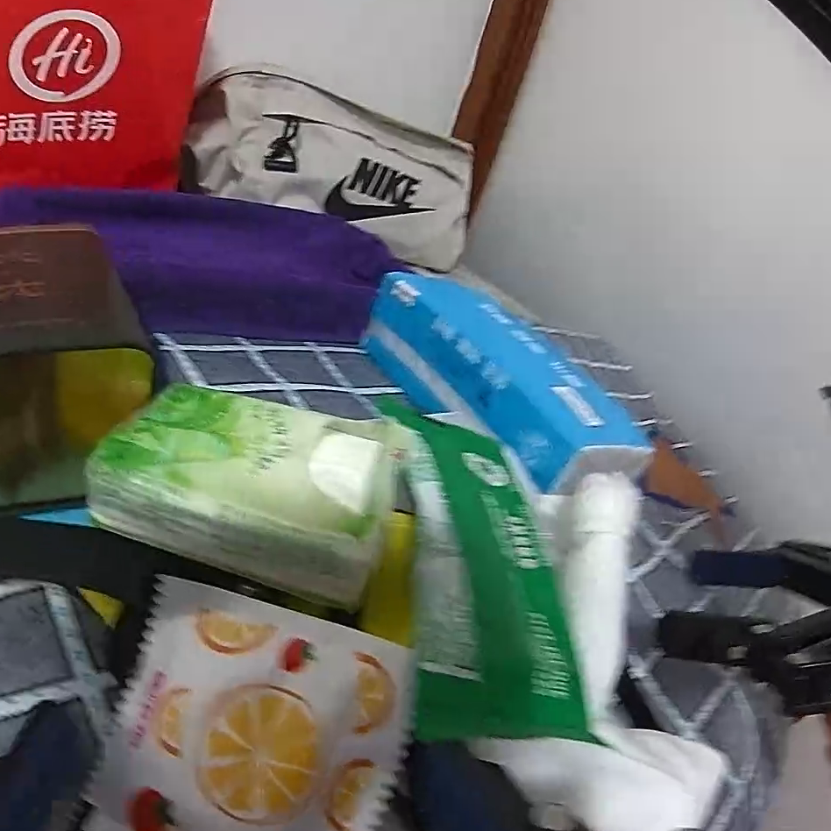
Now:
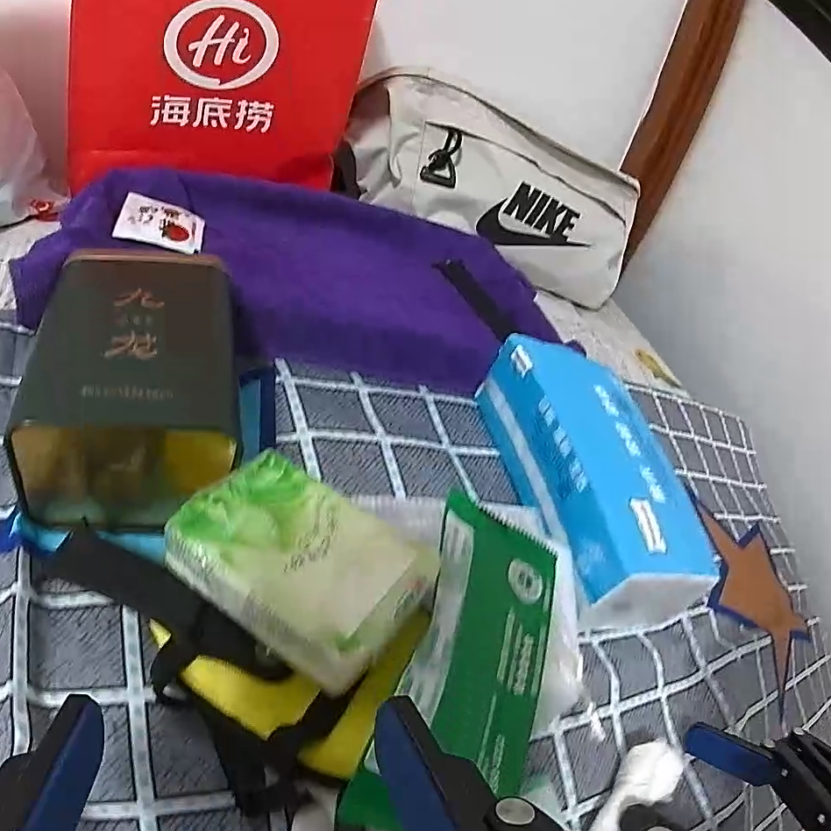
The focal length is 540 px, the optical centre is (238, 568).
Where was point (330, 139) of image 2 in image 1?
[172, 142]
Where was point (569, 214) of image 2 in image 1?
[410, 182]
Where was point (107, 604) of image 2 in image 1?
[28, 590]
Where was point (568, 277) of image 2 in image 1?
[417, 243]
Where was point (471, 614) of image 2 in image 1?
[455, 493]
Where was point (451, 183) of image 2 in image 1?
[293, 168]
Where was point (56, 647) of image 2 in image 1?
out of view
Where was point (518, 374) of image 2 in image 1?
[405, 306]
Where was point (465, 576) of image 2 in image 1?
[431, 469]
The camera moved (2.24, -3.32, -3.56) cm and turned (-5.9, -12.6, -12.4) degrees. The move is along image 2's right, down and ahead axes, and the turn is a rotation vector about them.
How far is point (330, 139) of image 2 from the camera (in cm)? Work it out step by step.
Same point in image 1: (172, 142)
Lens distortion: too large to triangulate
Estimated depth ≈ 33.9 cm
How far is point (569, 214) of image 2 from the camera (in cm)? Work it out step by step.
Same point in image 1: (410, 182)
Lens distortion: too large to triangulate
Estimated depth ≈ 36.7 cm
